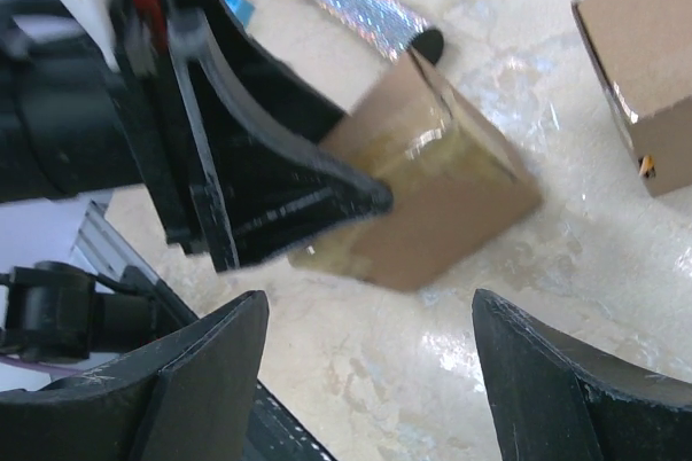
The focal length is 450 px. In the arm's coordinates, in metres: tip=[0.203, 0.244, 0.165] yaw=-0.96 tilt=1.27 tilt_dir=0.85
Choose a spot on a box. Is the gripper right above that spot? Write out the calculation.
Box: pixel (654, 26)
Going straight down, the gripper lands at: (529, 340)
Offset right in the image: about 0.093 m
Offset up in the image: about 0.093 m
Image right, in the arm's axes = (cos(yaw), sin(yaw)) = (cos(-0.96), sin(-0.96)) = (0.574, -0.819)
Image up, in the arm's axes = (-sin(yaw), cos(yaw)) = (0.819, 0.574)
Move = offset right * image right + offset up * image up = 0.093 * (0.574, -0.819) + 0.093 * (0.819, 0.574) = (0.130, -0.023) m
Target = tip + move = (0.203, 0.244) + (0.130, -0.023) = (0.333, 0.221) m
Distance to move = sqrt(0.130^2 + (-0.023)^2) = 0.132 m
Lined up (within 0.02 m)? 0.132 >= 0.02, so no
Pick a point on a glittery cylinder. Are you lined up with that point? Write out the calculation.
Glittery cylinder: pixel (371, 13)
Going straight down, the gripper lands at: (529, 340)
Offset right in the image: about -0.077 m
Offset up in the image: about 0.251 m
Image right, in the arm's axes = (cos(yaw), sin(yaw)) = (cos(-0.96), sin(-0.96)) = (0.574, -0.819)
Image up, in the arm's axes = (-sin(yaw), cos(yaw)) = (0.819, 0.574)
Move = offset right * image right + offset up * image up = -0.077 * (0.574, -0.819) + 0.251 * (0.819, 0.574) = (0.161, 0.207) m
Target = tip + move = (0.203, 0.244) + (0.161, 0.207) = (0.364, 0.451) m
Distance to move = sqrt(0.161^2 + 0.207^2) = 0.262 m
Lined up (within 0.02 m)? 0.262 >= 0.02, so no
